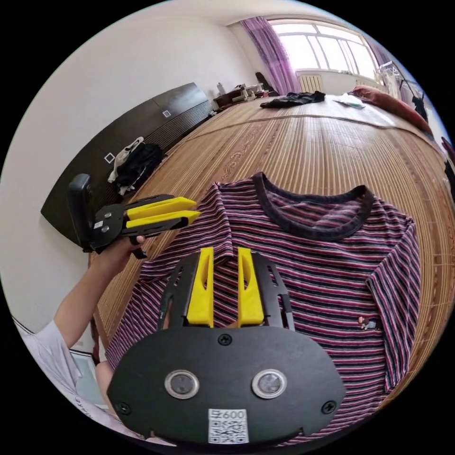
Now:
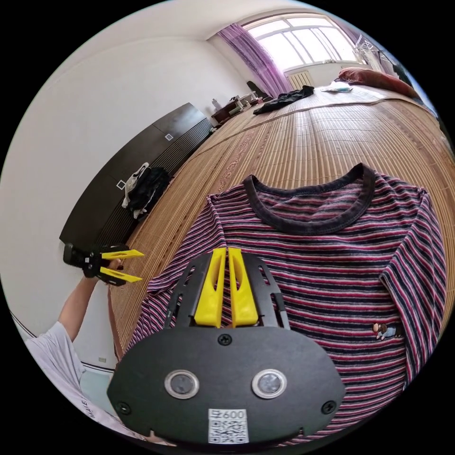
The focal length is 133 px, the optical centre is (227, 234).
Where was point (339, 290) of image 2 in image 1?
[334, 288]
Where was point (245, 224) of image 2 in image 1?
[253, 220]
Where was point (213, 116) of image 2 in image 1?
[215, 100]
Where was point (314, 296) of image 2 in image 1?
[314, 291]
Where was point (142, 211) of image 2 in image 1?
[130, 188]
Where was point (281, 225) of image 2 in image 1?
[289, 226]
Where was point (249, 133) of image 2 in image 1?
[256, 126]
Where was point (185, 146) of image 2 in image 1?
[182, 125]
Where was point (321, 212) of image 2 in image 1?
[324, 220]
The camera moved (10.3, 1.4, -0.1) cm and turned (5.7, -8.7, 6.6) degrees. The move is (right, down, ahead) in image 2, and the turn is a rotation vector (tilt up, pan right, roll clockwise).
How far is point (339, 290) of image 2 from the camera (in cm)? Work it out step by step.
Same point in image 1: (334, 288)
Lens distortion: too large to triangulate
Estimated depth ≈ 22.4 cm
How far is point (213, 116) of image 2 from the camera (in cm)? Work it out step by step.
Same point in image 1: (215, 100)
Lens distortion: too large to triangulate
Estimated depth ≈ 341.3 cm
